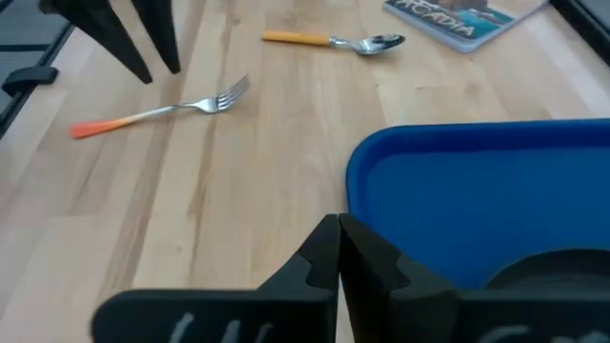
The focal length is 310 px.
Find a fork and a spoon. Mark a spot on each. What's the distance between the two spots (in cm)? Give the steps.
Fork: at (216, 104), depth: about 35.1 cm
Spoon: at (374, 44), depth: about 39.5 cm
Difference in the image plane: about 20.9 cm
Depth difference = 39.5 - 35.1 = 4.4 cm
Straight-line distance = sqrt(difference in the image plane^2 + depth difference^2) = sqrt(20.9^2 + 4.4^2) = 21.4 cm
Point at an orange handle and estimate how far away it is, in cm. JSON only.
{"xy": [316, 39], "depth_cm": 41.0}
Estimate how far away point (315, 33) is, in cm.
42.9
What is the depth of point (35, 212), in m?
0.277
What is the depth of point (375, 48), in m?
0.393
